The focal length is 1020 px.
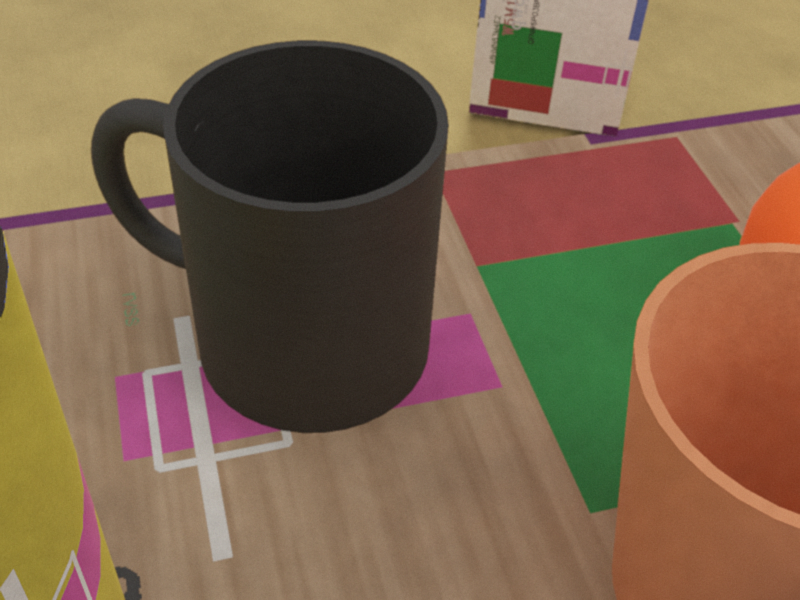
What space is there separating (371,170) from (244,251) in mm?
76

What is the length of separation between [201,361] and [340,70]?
10.1cm

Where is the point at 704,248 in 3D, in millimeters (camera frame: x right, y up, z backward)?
(111, 19, -372)

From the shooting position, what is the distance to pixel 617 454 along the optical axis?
30.7 centimetres

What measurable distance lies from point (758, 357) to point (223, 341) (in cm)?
14.5

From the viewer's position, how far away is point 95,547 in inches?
7.05

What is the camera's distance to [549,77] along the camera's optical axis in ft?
1.324

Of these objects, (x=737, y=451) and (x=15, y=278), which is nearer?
(x=15, y=278)

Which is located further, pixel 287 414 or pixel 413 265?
pixel 287 414

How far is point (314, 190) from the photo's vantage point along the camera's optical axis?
33.3cm

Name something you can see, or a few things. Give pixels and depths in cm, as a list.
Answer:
- mug (287, 272): 25.9 cm

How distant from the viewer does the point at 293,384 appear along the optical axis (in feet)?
0.958

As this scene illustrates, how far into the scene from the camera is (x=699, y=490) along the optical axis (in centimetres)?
20.0

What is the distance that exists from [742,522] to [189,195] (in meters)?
0.151

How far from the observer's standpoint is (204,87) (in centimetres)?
28.4

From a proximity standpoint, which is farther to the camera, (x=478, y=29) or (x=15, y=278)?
(x=478, y=29)

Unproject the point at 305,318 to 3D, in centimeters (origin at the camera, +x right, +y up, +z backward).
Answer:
(-2.5, -0.5, -27.2)

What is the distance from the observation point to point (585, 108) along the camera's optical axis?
0.410 metres
